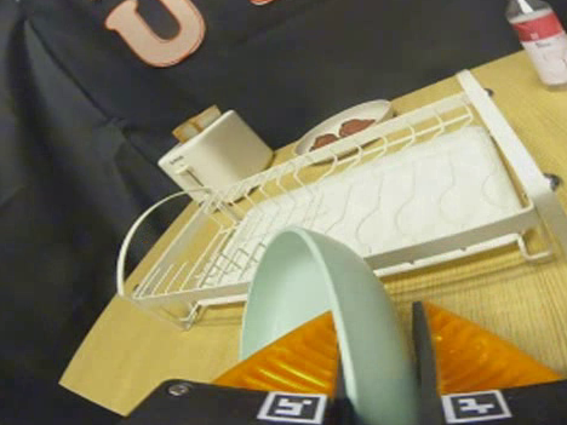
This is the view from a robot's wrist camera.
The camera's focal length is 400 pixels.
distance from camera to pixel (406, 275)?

around 31.8 cm

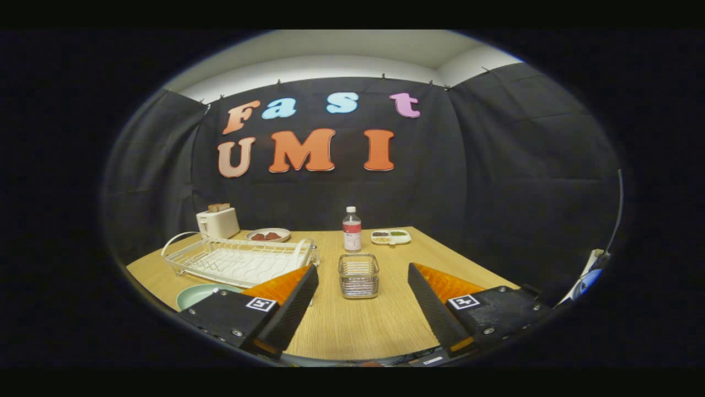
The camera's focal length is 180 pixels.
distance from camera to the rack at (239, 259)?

around 46.4 cm

